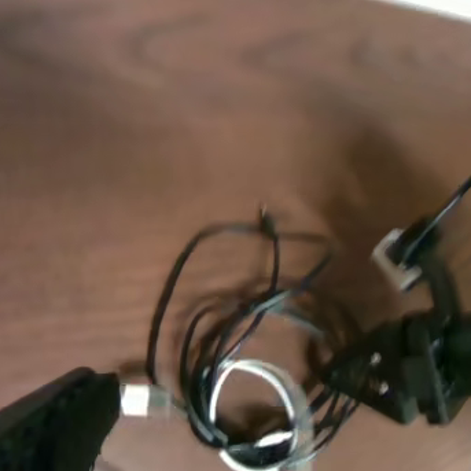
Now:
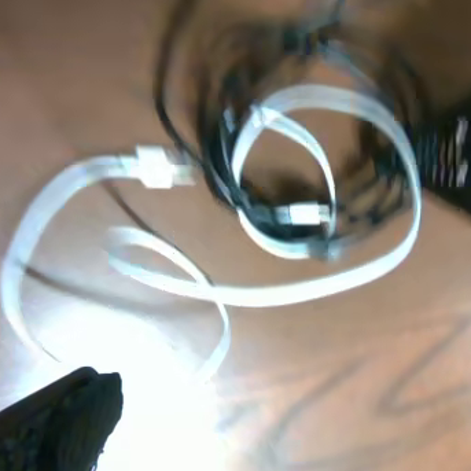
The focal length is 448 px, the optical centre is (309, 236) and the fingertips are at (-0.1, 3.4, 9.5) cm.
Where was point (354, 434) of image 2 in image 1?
out of view
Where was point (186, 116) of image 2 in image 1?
[171, 375]
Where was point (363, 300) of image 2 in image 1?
out of view
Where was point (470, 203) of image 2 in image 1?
[393, 413]
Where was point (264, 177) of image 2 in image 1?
[236, 413]
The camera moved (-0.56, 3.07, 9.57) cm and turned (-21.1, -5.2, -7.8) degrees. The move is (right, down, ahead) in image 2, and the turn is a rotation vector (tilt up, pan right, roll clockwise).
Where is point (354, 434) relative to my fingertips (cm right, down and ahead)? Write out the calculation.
In image 1: out of view, so can't triangulate
Estimated depth ≈ 32.3 cm
Right of the camera = (x - centre x) · depth / focal length = (354 - 309) · 32.3 / 448 = 3.2 cm
Down from the camera = (y - centre y) · depth / focal length = (434 - 236) · 32.3 / 448 = 14.3 cm
Offset = (right, down, depth) - fingertips = (3.2, 14.3, 32.3) - (-0.1, 3.4, 9.5) = (3.3, 10.9, 22.8) cm
Is that point where the fingertips would close? no
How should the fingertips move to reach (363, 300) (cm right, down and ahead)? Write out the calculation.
In image 1: out of view, so can't triangulate
Estimated depth ≈ 30.9 cm
Right of the camera = (x - centre x) · depth / focal length = (363 - 309) · 30.9 / 448 = 3.7 cm
Down from the camera = (y - centre y) · depth / focal length = (300 - 236) · 30.9 / 448 = 4.4 cm
Offset = (right, down, depth) - fingertips = (3.7, 4.4, 30.9) - (-0.1, 3.4, 9.5) = (3.8, 1.0, 21.4) cm
Is that point where the fingertips would close? no
